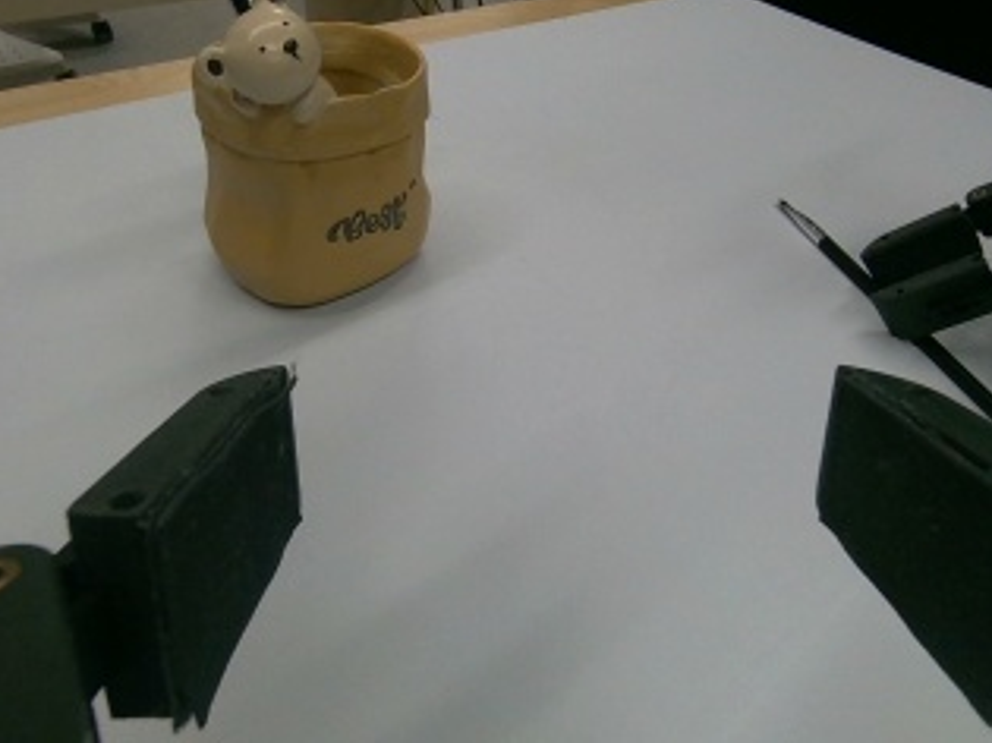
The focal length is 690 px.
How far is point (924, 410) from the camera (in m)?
0.079
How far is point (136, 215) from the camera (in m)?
0.291
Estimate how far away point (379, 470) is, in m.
0.207
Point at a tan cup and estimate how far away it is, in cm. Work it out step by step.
Location: (319, 199)
Opposite edges: (210, 173), (424, 153)
Span in the image = √((424 − 210)² + (173 − 153)²) = 215 px
Actual span ≈ 7.4 cm
Distance from the camera = focal length × actual span / span in the image = 690 × 7.4 / 215 = 23.7 cm
